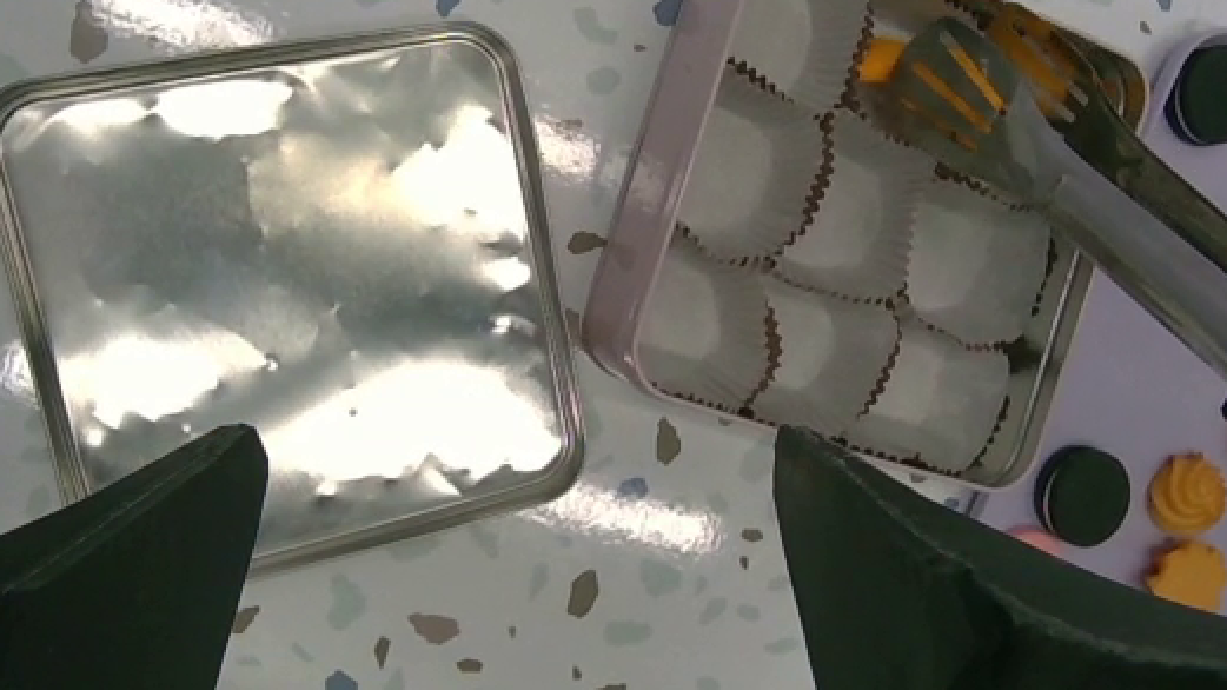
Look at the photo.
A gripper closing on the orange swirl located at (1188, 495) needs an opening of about 3.8 cm.
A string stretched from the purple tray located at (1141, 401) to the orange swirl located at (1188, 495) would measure 5.1 cm.
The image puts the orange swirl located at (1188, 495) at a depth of 44.1 cm.
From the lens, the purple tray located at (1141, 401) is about 44.2 cm away.
